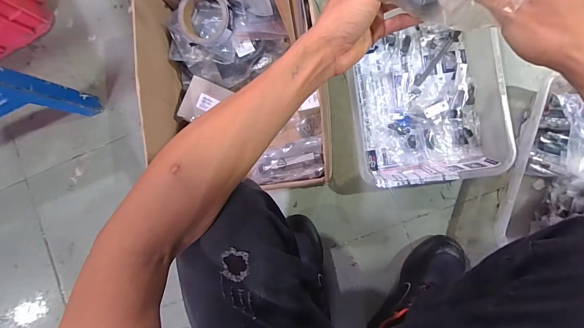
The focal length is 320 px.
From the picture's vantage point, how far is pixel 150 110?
55.5cm

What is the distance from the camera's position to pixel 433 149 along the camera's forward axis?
0.63 m

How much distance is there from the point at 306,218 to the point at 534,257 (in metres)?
0.41

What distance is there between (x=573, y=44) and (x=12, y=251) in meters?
1.06

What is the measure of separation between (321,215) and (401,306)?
8.86 inches

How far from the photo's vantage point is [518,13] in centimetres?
24.4

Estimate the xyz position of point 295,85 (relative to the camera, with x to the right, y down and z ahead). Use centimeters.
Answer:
(0.3, -7.3, 29.2)

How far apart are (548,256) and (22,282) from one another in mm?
1091

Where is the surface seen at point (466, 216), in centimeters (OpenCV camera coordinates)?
(34.8, 10.5, 63.0)

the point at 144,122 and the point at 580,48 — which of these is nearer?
the point at 580,48

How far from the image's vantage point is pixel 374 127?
65.3 cm

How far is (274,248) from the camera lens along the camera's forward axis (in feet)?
0.98

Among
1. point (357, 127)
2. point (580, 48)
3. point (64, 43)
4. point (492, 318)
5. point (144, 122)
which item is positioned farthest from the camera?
point (64, 43)

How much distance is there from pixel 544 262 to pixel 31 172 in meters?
0.93

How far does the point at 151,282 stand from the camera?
223 millimetres

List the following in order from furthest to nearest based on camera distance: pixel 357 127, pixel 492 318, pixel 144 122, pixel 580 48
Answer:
pixel 357 127 → pixel 144 122 → pixel 492 318 → pixel 580 48

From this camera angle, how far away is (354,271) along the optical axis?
2.152ft

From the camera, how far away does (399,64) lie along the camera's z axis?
65.0 centimetres

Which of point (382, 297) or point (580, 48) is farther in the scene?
point (382, 297)

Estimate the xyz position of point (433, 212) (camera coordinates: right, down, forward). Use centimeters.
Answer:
(28.7, 9.7, 63.8)

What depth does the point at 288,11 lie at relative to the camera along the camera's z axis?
0.54 m

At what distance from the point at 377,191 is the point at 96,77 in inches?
26.86

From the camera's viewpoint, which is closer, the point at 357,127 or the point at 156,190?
the point at 156,190
